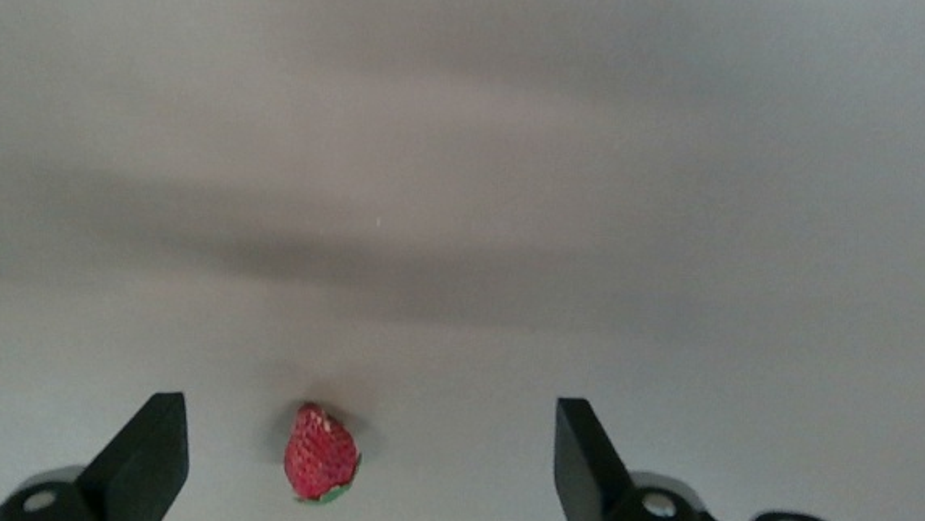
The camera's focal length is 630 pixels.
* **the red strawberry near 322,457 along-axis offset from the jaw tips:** 8 cm
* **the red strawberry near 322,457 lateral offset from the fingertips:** left 3 cm
